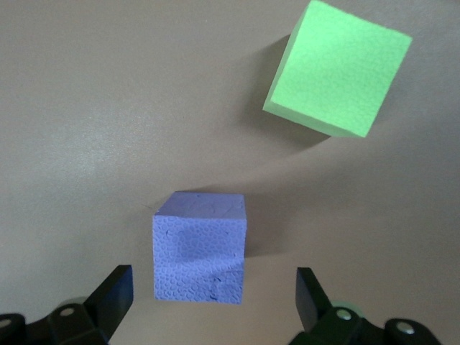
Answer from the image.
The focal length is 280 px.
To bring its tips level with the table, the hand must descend 7.7 cm.
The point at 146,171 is 0.0 cm above the table.
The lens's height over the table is 22.5 cm.
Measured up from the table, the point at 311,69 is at 5.8 cm.
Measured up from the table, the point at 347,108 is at 5.8 cm.
